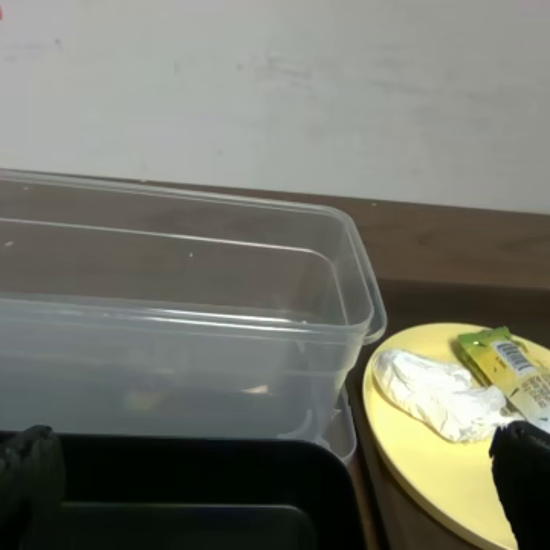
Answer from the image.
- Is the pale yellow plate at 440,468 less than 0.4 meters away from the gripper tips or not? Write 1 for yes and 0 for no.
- 1
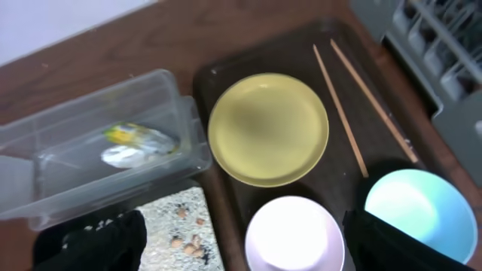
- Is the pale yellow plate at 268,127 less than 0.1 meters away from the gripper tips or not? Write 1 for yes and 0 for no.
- 0
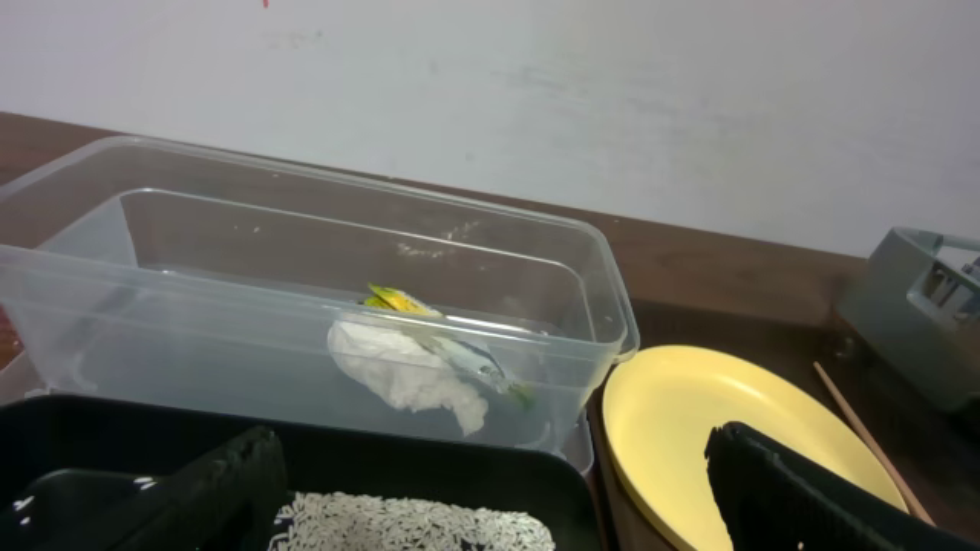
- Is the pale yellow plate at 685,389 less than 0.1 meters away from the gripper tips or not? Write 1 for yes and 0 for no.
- 0
